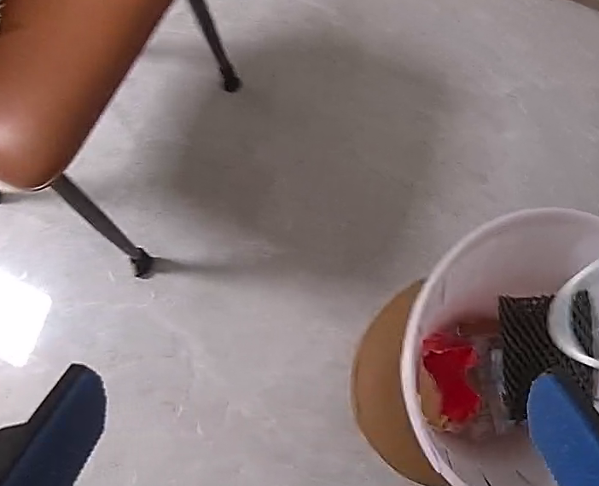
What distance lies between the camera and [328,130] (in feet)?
3.406

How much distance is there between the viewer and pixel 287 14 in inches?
44.97

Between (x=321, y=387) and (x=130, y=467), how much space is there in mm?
380

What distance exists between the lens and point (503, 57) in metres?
1.074

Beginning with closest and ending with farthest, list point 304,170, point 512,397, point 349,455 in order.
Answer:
point 512,397
point 349,455
point 304,170

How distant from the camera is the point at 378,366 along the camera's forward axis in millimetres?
675

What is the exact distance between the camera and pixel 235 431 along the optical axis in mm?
872

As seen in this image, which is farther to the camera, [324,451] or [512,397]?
[324,451]

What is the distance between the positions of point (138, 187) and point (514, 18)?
37.37 inches

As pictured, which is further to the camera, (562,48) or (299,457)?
(562,48)

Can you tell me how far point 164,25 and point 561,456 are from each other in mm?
1267

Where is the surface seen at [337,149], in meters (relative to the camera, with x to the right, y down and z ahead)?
(0.074, -0.184, 1.025)

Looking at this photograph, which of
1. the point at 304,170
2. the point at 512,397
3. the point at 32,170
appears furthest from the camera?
the point at 304,170

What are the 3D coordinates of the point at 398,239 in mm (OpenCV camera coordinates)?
(181, -7, 959)

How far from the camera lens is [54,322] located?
3.122 feet

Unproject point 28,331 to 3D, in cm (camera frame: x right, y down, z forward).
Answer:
(-54.5, 17.8, 94.8)

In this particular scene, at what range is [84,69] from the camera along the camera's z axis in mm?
574

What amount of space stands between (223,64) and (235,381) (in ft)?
1.998

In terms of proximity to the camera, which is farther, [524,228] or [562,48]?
[562,48]

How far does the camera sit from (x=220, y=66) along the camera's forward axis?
1003 mm

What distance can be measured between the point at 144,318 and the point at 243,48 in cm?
62.4

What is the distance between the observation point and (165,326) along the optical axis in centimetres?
93.8

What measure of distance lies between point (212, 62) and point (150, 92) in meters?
0.152
